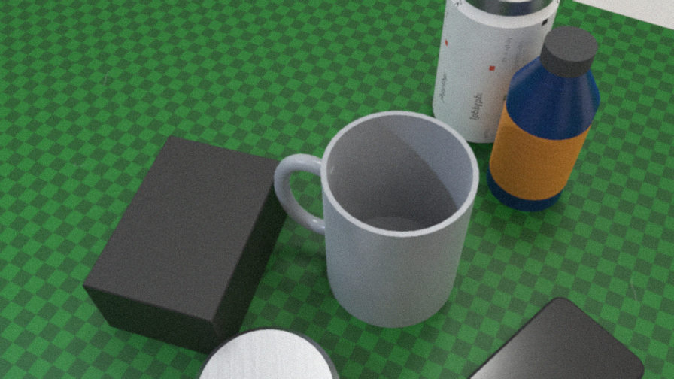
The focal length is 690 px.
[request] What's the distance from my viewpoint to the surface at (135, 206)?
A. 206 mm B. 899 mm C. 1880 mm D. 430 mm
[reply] D.
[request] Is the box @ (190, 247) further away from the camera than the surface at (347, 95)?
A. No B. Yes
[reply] A.
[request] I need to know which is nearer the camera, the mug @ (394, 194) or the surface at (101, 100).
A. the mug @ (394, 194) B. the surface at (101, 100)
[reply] A.
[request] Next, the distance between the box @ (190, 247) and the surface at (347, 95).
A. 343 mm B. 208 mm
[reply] B.
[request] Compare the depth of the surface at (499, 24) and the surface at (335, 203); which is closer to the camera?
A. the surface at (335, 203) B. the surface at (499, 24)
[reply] A.
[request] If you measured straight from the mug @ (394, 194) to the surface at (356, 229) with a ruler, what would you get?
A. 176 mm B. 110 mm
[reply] B.
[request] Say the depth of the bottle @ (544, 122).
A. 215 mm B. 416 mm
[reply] B.
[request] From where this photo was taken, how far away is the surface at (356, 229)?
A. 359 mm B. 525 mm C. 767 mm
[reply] A.
